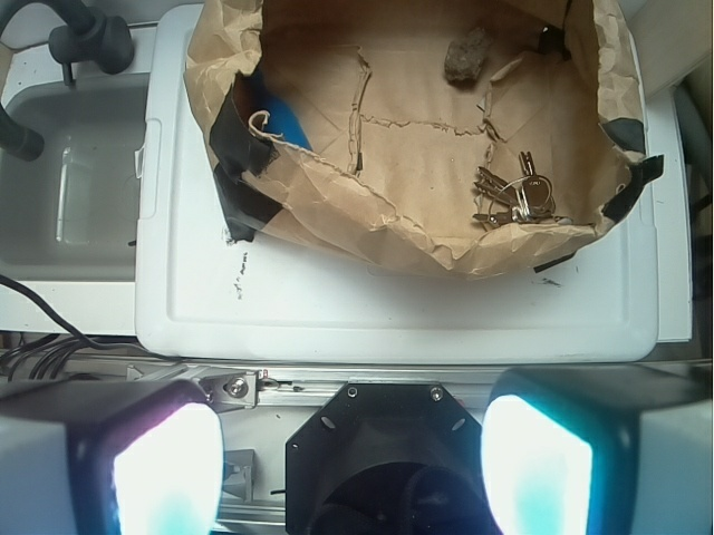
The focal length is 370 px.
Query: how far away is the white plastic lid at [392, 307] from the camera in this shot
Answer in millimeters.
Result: It's about 278 millimeters away.
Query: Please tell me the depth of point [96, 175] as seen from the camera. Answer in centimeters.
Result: I'd estimate 29.6 centimeters.
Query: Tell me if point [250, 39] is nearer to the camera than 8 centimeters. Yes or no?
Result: no
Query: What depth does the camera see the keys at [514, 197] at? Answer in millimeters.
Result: The depth is 280 millimeters.
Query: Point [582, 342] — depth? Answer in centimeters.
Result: Close to 27.0 centimeters.
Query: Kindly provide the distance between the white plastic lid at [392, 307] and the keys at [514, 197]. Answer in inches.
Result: I get 5.0 inches.
